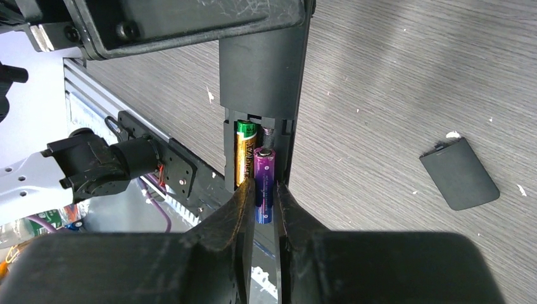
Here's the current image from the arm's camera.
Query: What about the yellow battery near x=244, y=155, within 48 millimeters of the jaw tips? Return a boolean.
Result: true
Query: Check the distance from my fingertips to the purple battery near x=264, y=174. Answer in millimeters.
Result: The fingertips are 12 millimeters from the purple battery near x=264, y=174.
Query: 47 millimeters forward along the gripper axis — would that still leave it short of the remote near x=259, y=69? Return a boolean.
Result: false
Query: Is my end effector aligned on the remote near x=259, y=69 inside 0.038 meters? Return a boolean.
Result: false
